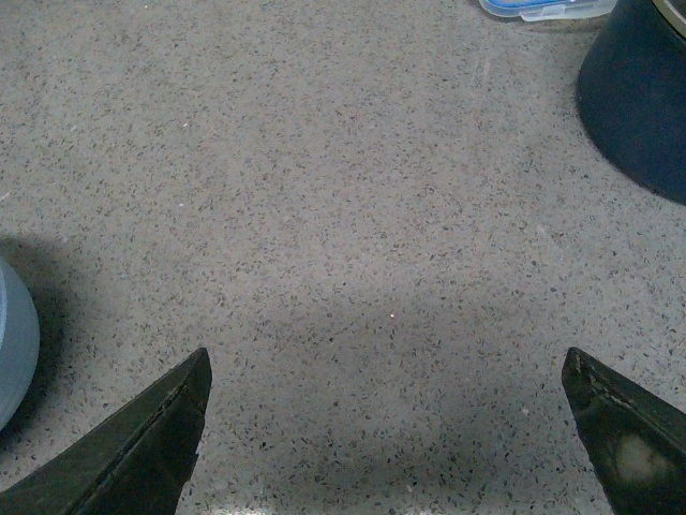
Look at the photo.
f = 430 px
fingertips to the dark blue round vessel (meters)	0.224
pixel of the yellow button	No yellow button in view.
